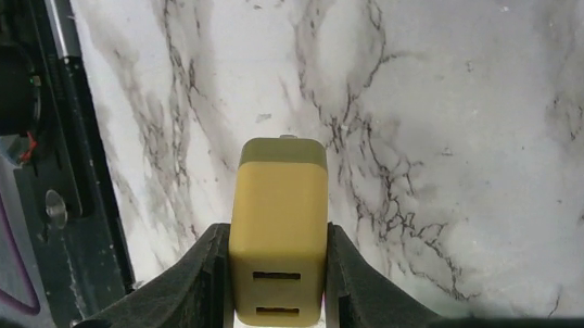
Q1. the yellow plug located at (282, 179) how wide
Answer in centimeters.
A1. 2.6 cm

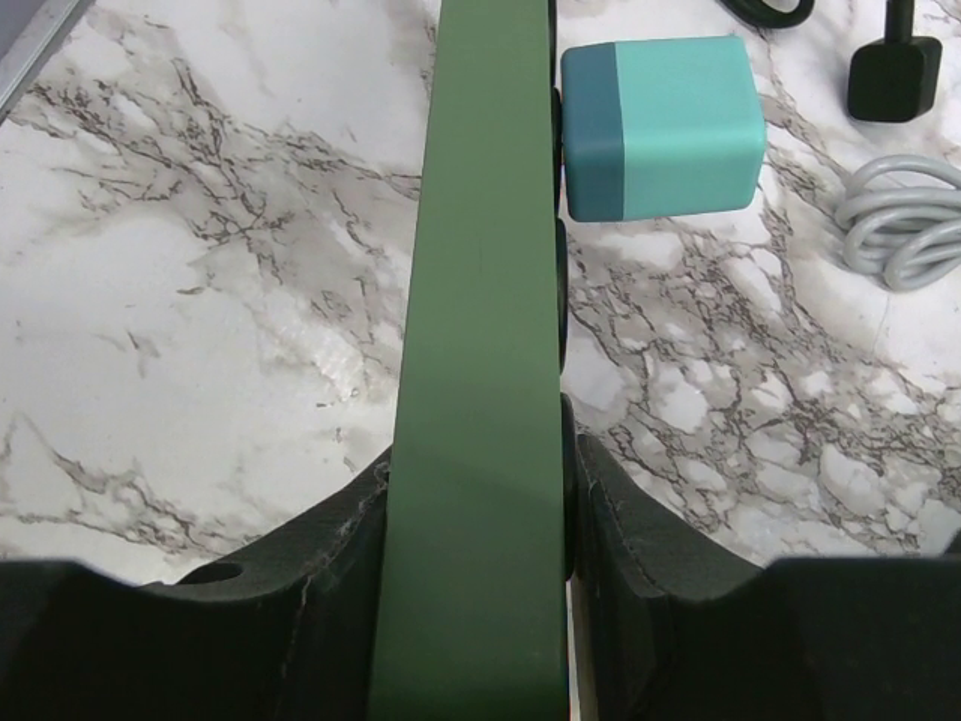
Q2. the teal plug located at (662, 113) how wide
Answer in centimeters.
A2. 4.5 cm

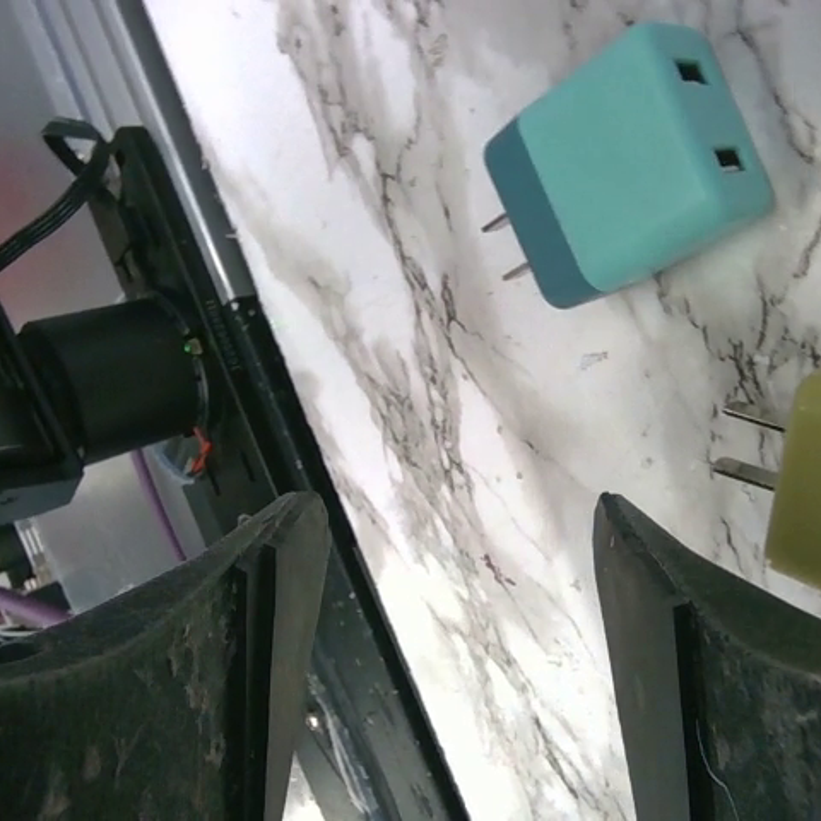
Q3. the plug located at (626, 175) how wide
Answer in centimeters.
A3. 4.9 cm

